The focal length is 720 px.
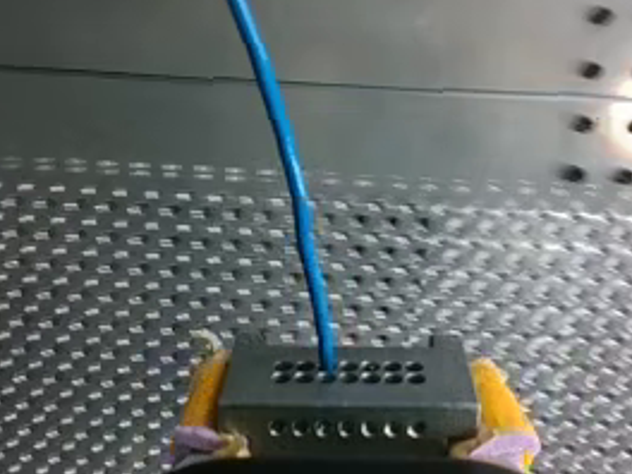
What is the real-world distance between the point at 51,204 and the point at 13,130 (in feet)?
0.16

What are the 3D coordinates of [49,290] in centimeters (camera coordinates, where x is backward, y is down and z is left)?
(-47.8, 3.6, 17.4)

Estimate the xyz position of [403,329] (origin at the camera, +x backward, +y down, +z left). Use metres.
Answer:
(-0.465, 0.060, -0.057)

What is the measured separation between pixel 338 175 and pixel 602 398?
0.23 meters

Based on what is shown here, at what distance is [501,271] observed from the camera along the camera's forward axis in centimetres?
45.2

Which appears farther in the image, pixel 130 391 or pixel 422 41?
pixel 130 391

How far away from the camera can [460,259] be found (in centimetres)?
45.0

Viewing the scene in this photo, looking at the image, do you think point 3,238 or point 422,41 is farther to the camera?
point 3,238

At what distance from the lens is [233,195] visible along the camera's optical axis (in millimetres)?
452

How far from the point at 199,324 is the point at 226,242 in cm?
5.9

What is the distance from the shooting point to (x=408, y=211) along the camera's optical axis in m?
0.45

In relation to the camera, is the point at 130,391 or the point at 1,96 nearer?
the point at 1,96

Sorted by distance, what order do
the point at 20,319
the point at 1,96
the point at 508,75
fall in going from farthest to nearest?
the point at 20,319, the point at 1,96, the point at 508,75

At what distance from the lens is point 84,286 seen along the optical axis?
474 millimetres

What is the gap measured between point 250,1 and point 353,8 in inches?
2.34

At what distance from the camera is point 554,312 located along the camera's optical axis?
0.45 meters

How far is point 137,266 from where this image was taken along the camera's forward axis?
470 mm

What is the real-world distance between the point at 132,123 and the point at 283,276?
0.431ft

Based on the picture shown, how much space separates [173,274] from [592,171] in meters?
0.27

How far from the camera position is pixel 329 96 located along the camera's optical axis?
17.09 inches

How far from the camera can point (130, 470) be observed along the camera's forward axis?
50.3 centimetres

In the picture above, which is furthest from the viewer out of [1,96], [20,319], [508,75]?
[20,319]

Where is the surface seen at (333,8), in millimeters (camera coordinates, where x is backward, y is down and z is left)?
(-423, -131, -11)
